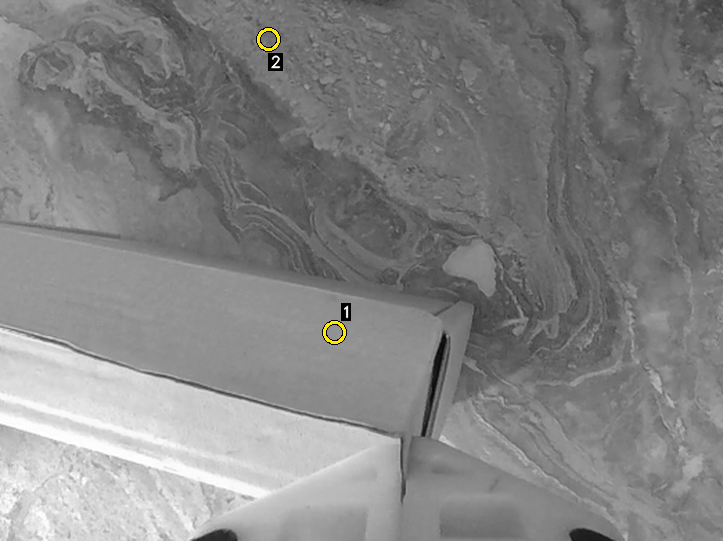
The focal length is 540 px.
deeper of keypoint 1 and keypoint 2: Keypoint 2
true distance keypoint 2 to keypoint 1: 16.8 centimeters
